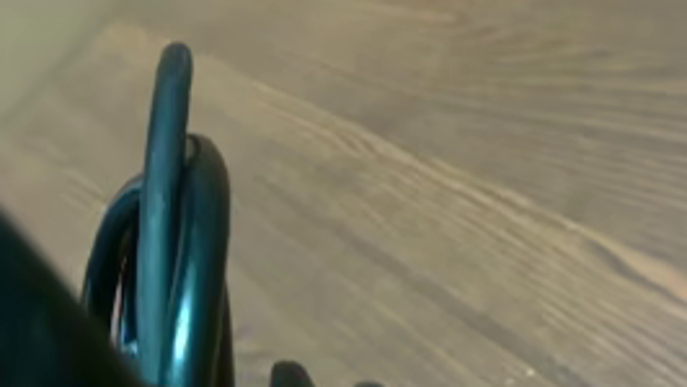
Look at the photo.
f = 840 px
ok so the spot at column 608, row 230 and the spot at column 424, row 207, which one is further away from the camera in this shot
the spot at column 424, row 207
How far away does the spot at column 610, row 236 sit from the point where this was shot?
0.47 metres
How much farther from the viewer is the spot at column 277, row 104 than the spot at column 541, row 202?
0.19 metres
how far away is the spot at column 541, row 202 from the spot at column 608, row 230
0.04 metres
